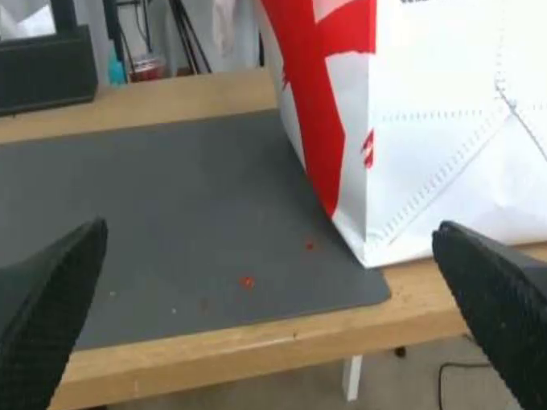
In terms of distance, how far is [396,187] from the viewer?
0.312 meters

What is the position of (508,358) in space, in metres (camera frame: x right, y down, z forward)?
(0.056, 0.028, 0.097)

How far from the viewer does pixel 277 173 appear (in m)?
0.475

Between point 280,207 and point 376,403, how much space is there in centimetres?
104.0

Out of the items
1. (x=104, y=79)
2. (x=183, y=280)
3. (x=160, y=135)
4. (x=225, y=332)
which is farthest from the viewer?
(x=104, y=79)

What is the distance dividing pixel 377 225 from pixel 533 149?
121 mm

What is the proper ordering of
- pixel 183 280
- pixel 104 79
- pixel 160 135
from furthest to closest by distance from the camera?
pixel 104 79 > pixel 160 135 > pixel 183 280

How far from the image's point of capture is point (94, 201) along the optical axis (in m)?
0.424

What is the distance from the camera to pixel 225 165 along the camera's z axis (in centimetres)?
49.9

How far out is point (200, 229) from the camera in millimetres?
382

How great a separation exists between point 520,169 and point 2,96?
0.787 m

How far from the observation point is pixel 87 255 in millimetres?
102

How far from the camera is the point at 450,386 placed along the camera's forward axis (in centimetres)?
135.2

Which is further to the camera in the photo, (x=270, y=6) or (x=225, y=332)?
(x=270, y=6)

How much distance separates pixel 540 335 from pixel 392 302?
0.721 ft

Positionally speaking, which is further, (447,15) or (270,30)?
(270,30)

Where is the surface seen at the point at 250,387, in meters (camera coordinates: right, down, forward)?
(-0.078, 0.460, 1.283)

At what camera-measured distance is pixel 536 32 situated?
289 millimetres

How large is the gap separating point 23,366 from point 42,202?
41.3 centimetres

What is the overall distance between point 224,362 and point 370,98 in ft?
0.585

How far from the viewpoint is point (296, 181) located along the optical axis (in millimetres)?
458

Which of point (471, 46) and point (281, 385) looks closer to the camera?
point (471, 46)

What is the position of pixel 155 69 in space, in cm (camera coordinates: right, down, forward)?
(-41.9, -36.0, 136.6)
